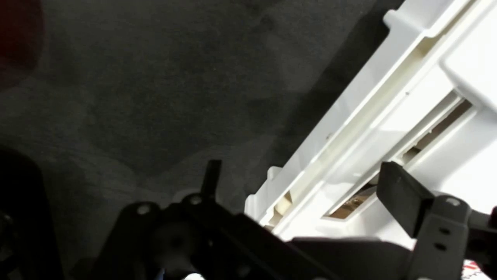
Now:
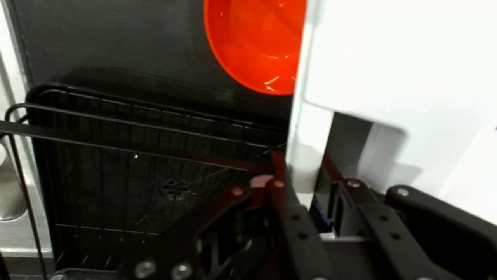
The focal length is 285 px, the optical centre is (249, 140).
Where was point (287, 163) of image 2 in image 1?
moved
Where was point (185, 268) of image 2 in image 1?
on the gripper
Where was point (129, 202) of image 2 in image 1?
out of view
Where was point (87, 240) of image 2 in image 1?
out of view
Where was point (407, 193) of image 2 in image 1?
on the gripper
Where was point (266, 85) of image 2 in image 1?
out of view
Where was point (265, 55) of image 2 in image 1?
out of view
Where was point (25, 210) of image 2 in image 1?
out of view
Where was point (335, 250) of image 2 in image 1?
on the gripper
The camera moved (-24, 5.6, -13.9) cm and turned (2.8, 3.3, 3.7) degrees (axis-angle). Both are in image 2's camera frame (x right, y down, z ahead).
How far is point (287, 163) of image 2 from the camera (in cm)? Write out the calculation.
In image 1: it moved, so can't triangulate
Depth by eye ≈ 15.3 cm
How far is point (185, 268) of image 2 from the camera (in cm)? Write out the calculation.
In image 1: it moves with the camera, so can't triangulate
Depth by eye ≈ 8.3 cm
